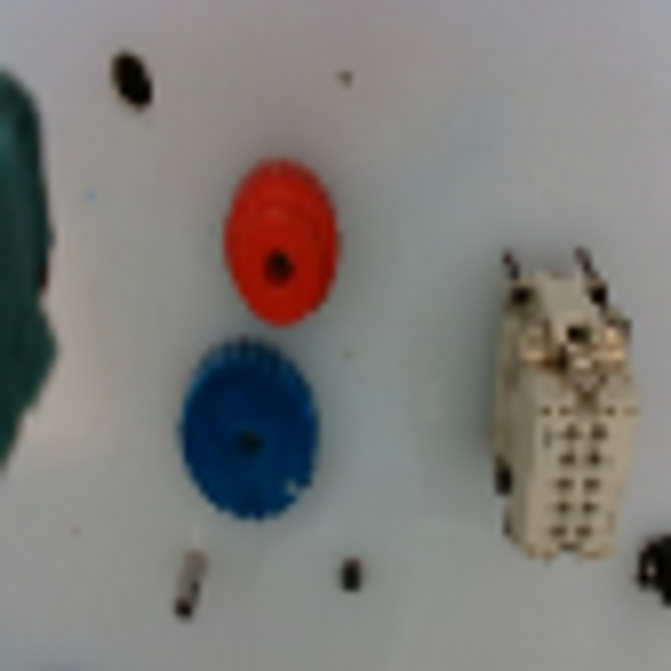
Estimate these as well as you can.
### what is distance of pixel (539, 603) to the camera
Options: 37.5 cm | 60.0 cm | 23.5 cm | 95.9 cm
37.5 cm

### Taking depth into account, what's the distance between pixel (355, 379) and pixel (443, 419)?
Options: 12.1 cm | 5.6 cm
5.6 cm

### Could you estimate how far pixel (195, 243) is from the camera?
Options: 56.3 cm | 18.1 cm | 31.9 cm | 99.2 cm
31.9 cm

